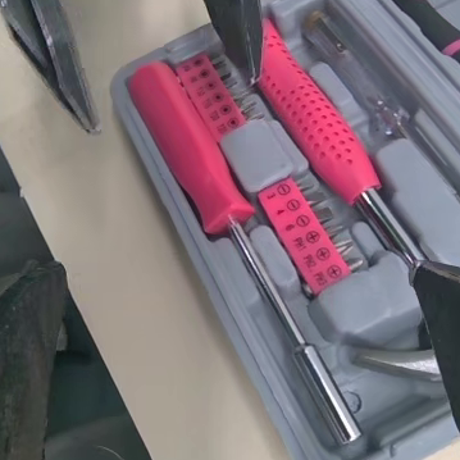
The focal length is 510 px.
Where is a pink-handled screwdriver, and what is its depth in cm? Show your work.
Location: (195, 160)
Edge pixels: (142, 68), (355, 438)
Size in pixels = √((355 - 142)² + (438 - 68)²) = 427 px
True size ≈ 17.6 cm
Depth = focal length · true size / size in pixels = 510 · 17.6 / 427 = 21.0 cm
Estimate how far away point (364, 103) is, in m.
0.216
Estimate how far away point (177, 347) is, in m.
0.200
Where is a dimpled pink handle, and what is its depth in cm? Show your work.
Location: (314, 123)
Edge pixels: (286, 128), (327, 99)
Size in pixels = √((327 - 286)² + (128 - 99)²) = 50 px
True size ≈ 2.0 cm
Depth = focal length · true size / size in pixels = 510 · 2.0 / 50 = 20.4 cm
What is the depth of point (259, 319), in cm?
18.8
